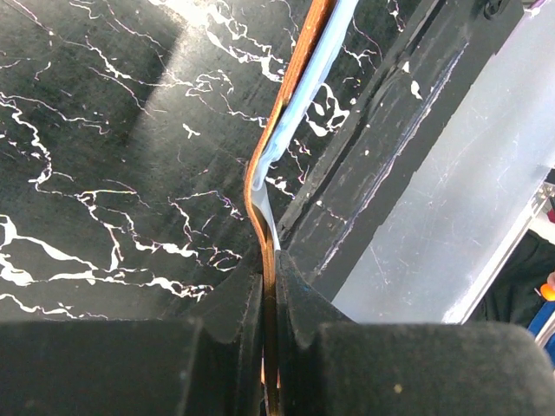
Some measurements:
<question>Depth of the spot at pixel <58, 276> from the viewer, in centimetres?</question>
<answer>about 27 centimetres</answer>
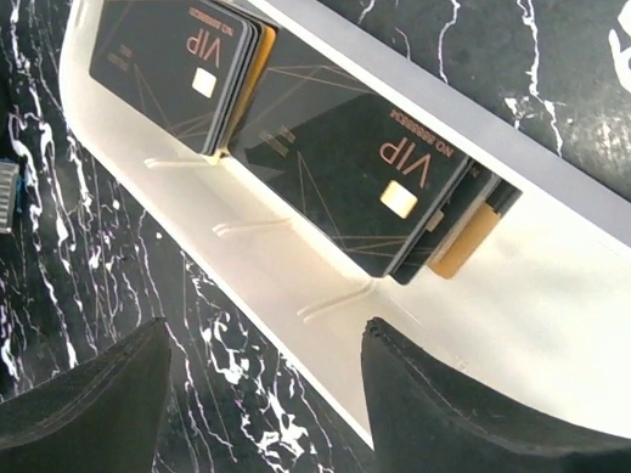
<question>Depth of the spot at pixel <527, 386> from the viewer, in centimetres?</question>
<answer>about 22 centimetres</answer>
